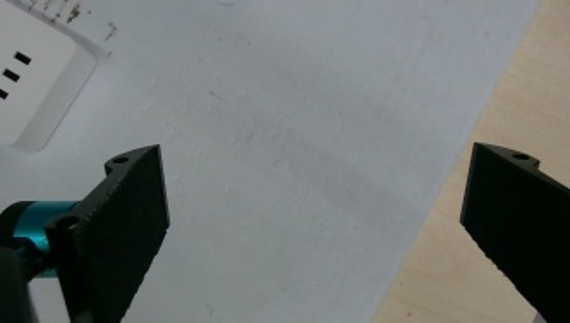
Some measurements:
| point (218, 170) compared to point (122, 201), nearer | point (122, 201) |
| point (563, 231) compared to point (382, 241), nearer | point (563, 231) |
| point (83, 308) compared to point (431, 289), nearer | point (83, 308) |
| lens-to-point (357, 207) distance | 276 mm |
